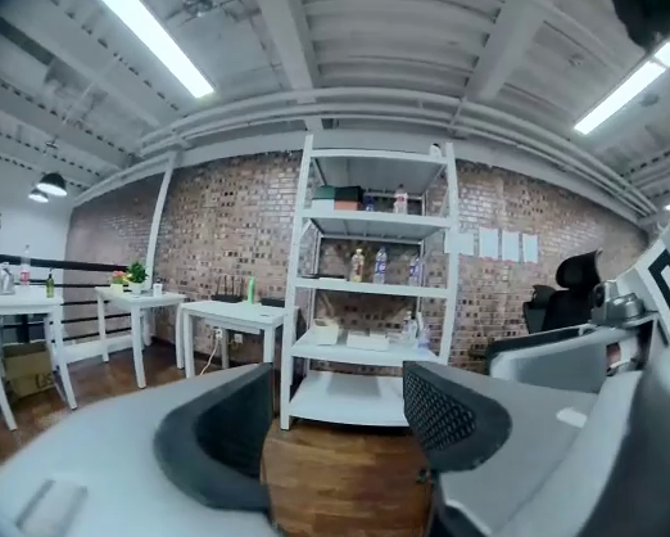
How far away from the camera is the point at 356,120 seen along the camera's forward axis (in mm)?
1726

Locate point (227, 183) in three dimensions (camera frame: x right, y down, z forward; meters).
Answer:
(-1.162, -0.923, 1.862)

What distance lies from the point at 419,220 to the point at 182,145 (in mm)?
2884

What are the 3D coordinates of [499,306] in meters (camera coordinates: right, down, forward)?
(1.574, 0.359, 1.473)

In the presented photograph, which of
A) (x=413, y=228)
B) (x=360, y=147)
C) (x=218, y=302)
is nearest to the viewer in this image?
(x=413, y=228)

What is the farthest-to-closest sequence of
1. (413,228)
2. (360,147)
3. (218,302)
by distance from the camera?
(360,147) → (218,302) → (413,228)

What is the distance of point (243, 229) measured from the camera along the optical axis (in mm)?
1808

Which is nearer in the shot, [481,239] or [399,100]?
[399,100]

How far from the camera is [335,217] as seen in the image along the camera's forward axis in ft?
3.599

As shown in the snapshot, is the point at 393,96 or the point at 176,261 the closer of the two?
the point at 393,96

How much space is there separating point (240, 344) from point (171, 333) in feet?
3.437

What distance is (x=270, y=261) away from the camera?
1759mm

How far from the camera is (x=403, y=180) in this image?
4.512 feet

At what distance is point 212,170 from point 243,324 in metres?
1.851

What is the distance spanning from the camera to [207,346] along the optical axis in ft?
5.885

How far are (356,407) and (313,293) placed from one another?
3.113 feet

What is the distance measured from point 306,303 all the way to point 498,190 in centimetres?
223.9

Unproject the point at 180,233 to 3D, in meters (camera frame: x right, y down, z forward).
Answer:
(-1.795, -0.414, 1.909)

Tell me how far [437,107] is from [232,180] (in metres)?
2.098

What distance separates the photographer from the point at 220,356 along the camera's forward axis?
1760 millimetres

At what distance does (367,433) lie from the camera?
3.414 feet

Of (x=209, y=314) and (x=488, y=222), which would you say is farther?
(x=488, y=222)

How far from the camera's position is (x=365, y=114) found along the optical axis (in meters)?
1.457
